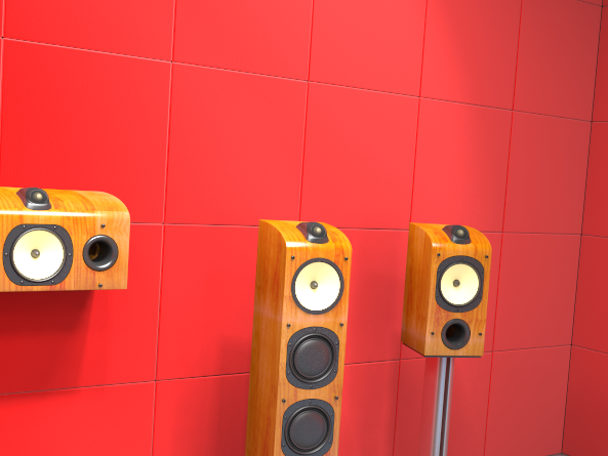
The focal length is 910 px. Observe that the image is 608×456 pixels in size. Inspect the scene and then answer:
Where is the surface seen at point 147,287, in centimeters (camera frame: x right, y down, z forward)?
(-48, 19, 286)

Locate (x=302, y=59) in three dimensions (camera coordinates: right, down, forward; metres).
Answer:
(0.00, -0.57, 3.10)

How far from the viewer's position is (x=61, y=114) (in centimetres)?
267

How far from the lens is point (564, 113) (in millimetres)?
3842

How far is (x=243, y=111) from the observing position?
2993 mm

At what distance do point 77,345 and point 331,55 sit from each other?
129 centimetres

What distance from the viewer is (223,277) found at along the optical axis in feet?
9.86

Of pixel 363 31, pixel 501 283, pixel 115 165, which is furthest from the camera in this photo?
pixel 501 283

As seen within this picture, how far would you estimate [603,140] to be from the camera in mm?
3887

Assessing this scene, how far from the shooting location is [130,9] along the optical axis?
2759 millimetres

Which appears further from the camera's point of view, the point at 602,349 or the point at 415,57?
the point at 602,349

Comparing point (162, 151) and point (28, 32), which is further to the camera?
point (162, 151)

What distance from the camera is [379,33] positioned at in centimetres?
327

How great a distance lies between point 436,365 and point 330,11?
1.25m

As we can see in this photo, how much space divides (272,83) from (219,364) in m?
0.95

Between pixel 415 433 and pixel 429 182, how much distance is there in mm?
987

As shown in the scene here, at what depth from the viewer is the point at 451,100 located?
3482 millimetres

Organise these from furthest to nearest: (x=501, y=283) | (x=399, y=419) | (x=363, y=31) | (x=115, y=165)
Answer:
(x=501, y=283), (x=399, y=419), (x=363, y=31), (x=115, y=165)

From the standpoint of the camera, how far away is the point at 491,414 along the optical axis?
3.76m

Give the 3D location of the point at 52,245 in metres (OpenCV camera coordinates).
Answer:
(-0.66, 0.05, 2.46)

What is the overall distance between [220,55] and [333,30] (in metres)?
0.45

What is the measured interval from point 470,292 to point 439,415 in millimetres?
416

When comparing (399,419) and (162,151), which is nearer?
(162,151)
